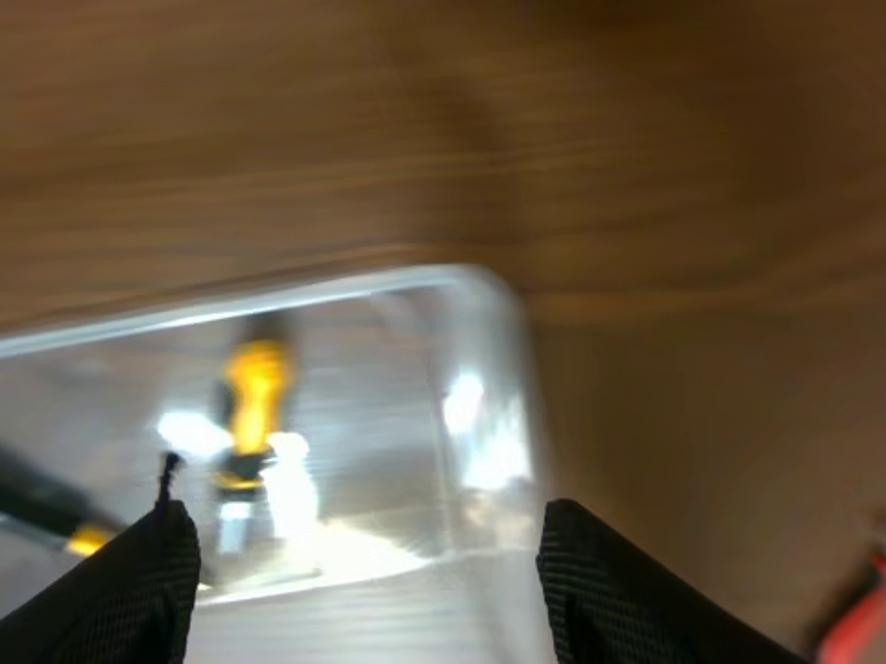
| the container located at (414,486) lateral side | right |
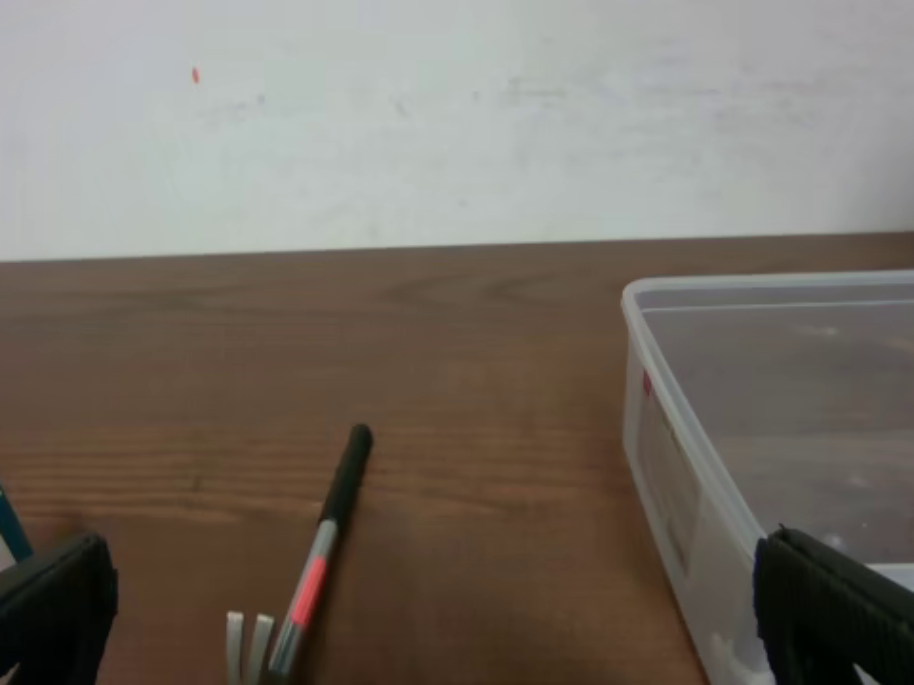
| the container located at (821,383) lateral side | right |
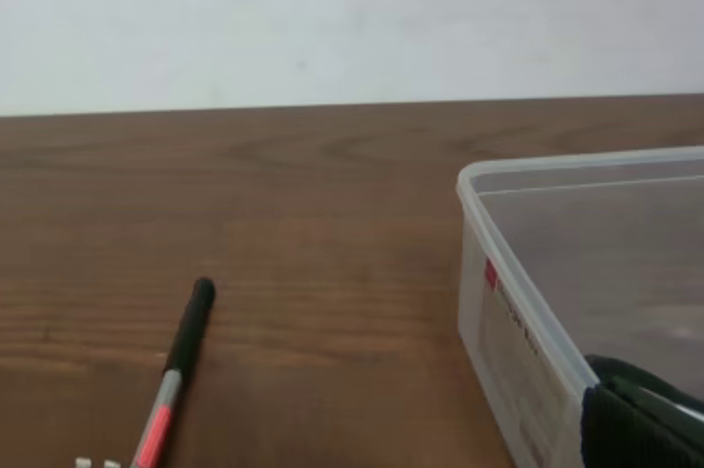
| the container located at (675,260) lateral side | right |
